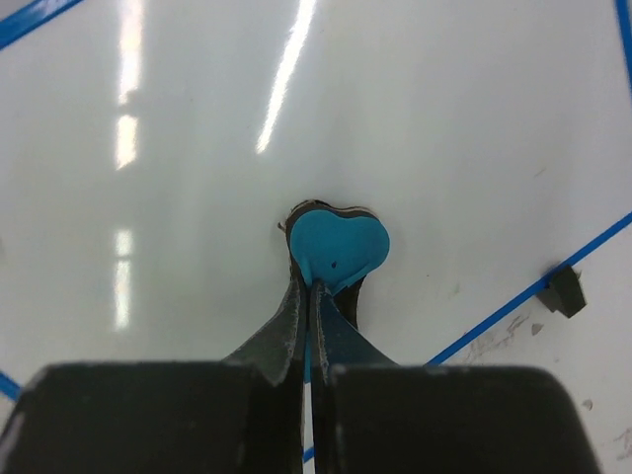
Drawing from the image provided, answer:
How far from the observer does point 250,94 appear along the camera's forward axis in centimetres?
24.7

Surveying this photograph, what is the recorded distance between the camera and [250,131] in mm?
250

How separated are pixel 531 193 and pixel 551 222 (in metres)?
0.022

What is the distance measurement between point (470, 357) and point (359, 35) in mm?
219

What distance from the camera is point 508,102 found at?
258 mm

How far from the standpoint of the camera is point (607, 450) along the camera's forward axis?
0.688 ft

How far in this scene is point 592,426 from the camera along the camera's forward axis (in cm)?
21.3

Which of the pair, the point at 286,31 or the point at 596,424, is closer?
the point at 596,424

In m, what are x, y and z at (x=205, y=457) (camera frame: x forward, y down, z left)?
(0.030, 0.017, 0.009)

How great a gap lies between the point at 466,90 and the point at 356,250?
0.591 feet

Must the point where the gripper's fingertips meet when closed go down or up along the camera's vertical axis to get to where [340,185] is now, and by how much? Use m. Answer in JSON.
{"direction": "up", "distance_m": 0.055}

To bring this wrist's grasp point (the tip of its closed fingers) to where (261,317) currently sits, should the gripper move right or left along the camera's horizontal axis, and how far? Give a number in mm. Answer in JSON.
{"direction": "left", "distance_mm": 31}

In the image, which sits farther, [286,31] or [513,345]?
[286,31]

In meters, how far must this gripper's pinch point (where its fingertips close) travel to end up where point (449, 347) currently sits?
0.120

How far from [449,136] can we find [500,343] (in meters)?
0.133

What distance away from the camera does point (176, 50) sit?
0.240m

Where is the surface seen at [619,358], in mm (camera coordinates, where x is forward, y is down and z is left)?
(220, 70, -176)

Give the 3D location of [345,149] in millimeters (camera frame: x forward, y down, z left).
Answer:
(256, -58, -20)

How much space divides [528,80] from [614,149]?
0.233 feet

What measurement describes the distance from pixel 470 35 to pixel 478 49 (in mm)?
13

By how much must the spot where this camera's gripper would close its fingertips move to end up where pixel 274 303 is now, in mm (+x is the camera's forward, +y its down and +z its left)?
(91, 20, 23)

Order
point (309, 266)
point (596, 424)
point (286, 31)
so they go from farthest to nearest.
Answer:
point (286, 31)
point (596, 424)
point (309, 266)

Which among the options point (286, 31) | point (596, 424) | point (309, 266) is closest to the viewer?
point (309, 266)

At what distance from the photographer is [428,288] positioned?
9.21 inches

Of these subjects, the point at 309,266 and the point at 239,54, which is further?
the point at 239,54

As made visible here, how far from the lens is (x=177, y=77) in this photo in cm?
24.1

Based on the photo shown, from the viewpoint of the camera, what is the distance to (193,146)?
243 mm
